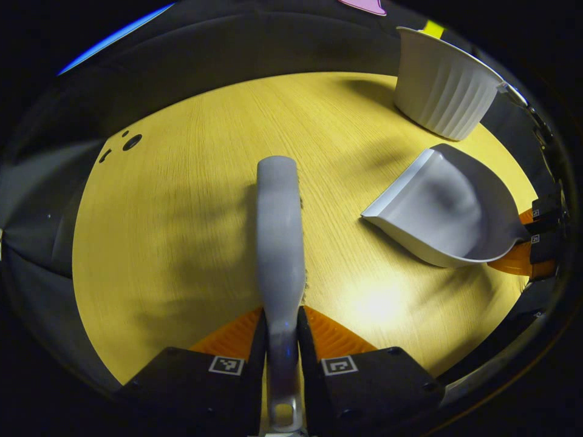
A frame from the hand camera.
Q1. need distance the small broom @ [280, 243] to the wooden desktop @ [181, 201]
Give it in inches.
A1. 6.1 inches

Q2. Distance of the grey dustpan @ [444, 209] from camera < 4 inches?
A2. no

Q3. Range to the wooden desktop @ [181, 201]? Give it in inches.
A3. 8.0 inches

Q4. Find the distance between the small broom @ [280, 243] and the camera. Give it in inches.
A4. 4.6 inches

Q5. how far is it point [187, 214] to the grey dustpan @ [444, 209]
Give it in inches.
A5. 12.5 inches

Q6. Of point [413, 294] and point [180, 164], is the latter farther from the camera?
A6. yes

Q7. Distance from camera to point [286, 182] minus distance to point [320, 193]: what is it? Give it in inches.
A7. -2.7 inches

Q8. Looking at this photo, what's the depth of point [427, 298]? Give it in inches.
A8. 6.1 inches

